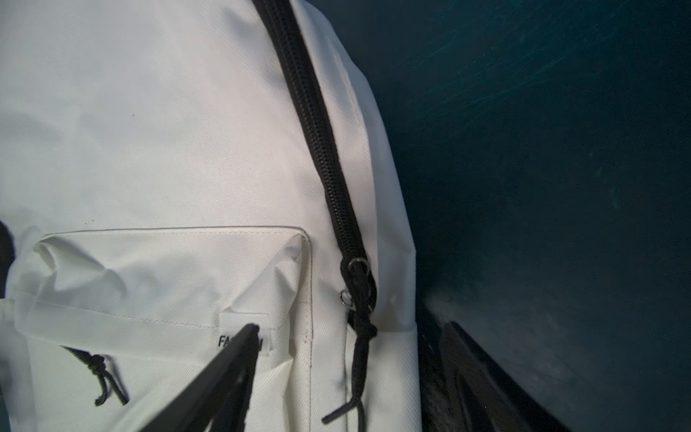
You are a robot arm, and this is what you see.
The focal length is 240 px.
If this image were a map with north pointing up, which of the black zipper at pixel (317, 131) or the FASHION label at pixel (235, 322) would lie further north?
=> the black zipper
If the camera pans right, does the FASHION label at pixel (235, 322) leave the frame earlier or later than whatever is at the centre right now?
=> earlier
